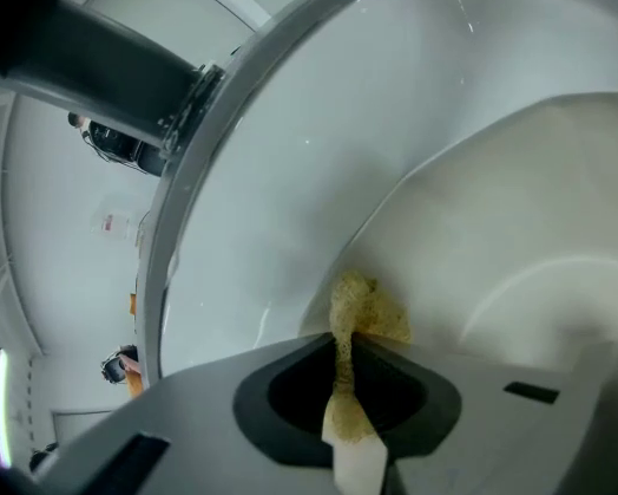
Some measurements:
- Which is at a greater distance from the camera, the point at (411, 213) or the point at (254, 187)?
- The point at (411, 213) is more distant.
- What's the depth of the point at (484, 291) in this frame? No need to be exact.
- The camera is 83 mm from the point at (484, 291).
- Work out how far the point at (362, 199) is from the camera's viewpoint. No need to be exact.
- I'd say 101 mm.
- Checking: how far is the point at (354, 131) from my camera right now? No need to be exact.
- Maybe 78 mm.
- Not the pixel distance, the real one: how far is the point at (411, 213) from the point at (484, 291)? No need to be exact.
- I get 75 mm.
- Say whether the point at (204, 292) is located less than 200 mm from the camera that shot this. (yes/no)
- yes
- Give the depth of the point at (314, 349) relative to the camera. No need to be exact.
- Roughly 81 mm.
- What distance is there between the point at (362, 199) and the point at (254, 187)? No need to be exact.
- Close to 61 mm.
